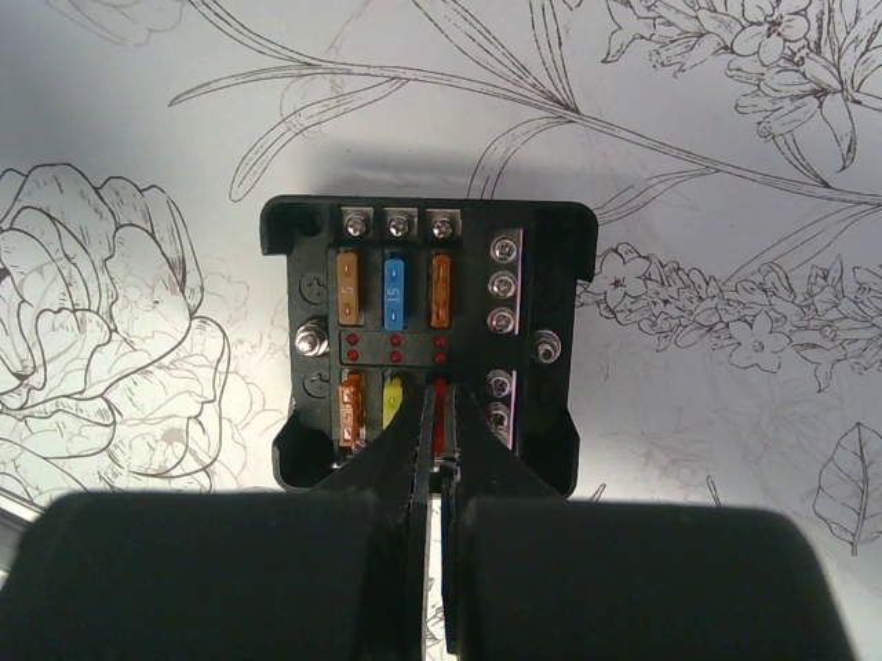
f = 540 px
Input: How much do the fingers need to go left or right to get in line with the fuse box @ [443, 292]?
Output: 0.5 cm right
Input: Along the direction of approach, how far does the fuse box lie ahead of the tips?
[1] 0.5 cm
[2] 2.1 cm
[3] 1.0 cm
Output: 2
